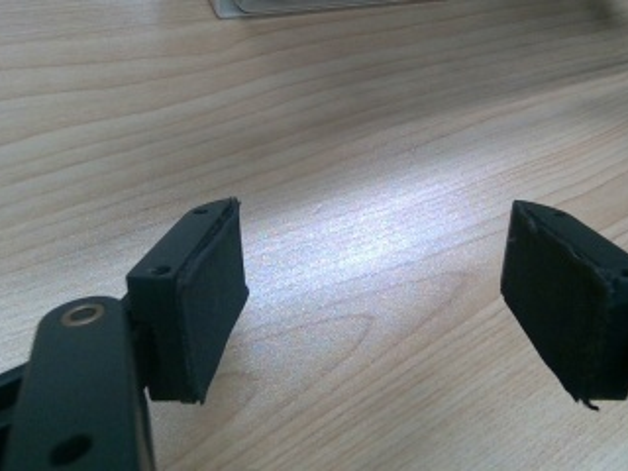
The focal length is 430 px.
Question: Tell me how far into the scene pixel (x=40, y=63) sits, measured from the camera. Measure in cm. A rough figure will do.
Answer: 16

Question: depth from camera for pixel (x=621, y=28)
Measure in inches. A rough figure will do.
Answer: 10

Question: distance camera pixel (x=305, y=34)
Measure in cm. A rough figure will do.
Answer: 19

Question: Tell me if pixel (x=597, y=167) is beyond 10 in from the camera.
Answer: No.

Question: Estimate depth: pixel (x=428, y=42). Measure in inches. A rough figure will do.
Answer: 8

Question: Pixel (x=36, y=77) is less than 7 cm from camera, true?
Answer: No.

